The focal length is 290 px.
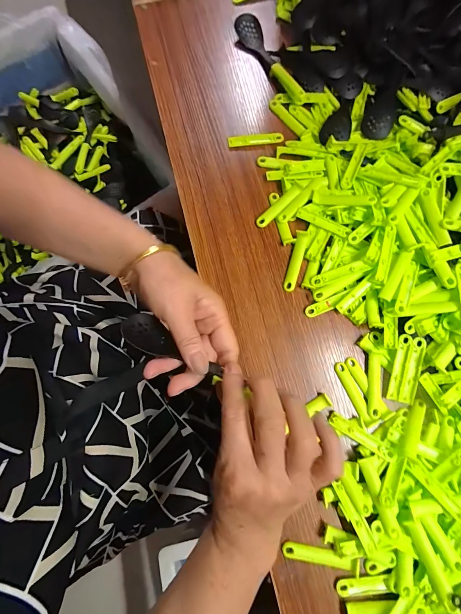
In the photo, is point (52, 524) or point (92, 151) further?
point (92, 151)

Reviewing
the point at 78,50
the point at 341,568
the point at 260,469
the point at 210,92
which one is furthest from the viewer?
the point at 78,50

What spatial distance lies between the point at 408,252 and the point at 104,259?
1.102 feet

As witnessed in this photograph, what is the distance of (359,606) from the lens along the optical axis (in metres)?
0.28

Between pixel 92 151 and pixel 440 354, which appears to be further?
pixel 92 151

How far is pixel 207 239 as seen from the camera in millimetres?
374

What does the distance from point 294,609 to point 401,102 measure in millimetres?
632

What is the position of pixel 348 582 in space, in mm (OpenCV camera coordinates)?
(120, 278, 287)

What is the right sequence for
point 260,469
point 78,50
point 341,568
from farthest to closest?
point 78,50 > point 341,568 > point 260,469

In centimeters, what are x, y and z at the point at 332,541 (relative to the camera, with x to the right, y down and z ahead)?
(10.5, 24.0, 29.2)

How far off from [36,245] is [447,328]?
0.44 m

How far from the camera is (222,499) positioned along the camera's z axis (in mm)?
223

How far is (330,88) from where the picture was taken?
1.369 ft

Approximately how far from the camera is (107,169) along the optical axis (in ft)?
2.21

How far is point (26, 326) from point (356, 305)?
0.41m

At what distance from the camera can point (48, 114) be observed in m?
0.72

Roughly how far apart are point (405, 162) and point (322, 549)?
1.516 ft

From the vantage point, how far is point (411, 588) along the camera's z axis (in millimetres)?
272

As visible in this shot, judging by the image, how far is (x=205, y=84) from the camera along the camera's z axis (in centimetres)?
43.1

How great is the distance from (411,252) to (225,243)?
223mm

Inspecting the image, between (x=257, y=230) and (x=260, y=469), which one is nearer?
(x=260, y=469)

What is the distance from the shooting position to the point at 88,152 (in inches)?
27.75

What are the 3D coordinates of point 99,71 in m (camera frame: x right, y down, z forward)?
(-0.292, -0.527, 0.675)
